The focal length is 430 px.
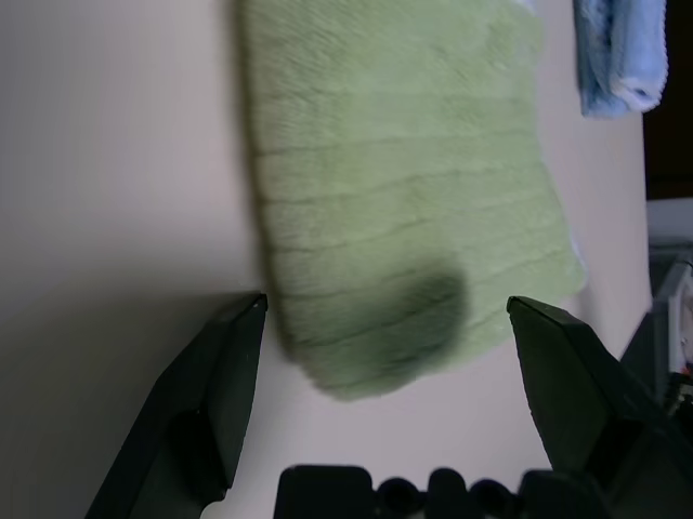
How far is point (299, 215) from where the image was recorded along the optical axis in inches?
4.98

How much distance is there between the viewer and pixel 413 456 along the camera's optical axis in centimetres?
18.4

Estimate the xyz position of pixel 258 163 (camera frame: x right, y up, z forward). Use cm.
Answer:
(-2.4, 2.7, 11.8)

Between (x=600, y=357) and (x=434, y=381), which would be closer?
(x=600, y=357)

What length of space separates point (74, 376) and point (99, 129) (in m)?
0.05

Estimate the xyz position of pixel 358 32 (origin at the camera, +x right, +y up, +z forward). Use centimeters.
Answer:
(0.4, 7.5, 13.9)

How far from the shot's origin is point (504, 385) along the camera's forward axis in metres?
0.26

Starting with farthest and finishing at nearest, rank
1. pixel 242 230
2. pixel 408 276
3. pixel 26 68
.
pixel 408 276, pixel 242 230, pixel 26 68

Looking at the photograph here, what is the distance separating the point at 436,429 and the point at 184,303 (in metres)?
0.14

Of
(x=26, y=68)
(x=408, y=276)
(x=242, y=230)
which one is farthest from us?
(x=408, y=276)

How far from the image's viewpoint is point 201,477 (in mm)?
82

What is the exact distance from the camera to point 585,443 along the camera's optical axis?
0.08 m

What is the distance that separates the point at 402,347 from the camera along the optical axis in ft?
0.51

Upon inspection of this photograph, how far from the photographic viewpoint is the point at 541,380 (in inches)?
3.96

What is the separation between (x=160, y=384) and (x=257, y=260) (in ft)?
0.16

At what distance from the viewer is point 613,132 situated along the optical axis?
0.46 m

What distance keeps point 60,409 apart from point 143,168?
53 mm

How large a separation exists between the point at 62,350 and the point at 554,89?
0.35 meters

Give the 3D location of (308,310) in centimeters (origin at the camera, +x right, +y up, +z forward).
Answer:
(-1.2, -1.5, 13.2)

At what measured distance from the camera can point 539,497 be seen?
6.1cm

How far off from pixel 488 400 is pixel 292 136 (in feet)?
0.62

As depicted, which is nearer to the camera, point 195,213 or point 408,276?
point 195,213
